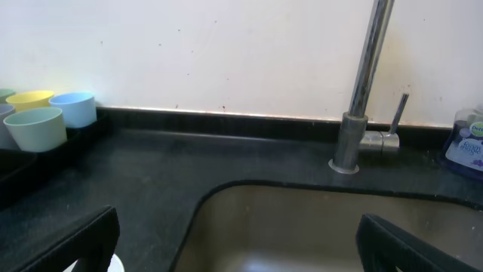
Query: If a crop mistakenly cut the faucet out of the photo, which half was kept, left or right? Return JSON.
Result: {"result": "left"}
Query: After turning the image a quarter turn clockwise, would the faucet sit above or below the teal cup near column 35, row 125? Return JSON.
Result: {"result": "below"}
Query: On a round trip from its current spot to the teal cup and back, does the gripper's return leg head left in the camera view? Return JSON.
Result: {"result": "no"}
